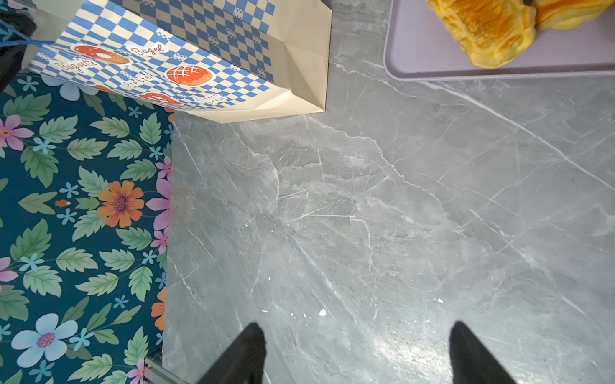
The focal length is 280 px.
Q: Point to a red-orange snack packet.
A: No red-orange snack packet in view.
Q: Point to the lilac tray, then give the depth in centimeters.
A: 424,51, 32 centimeters
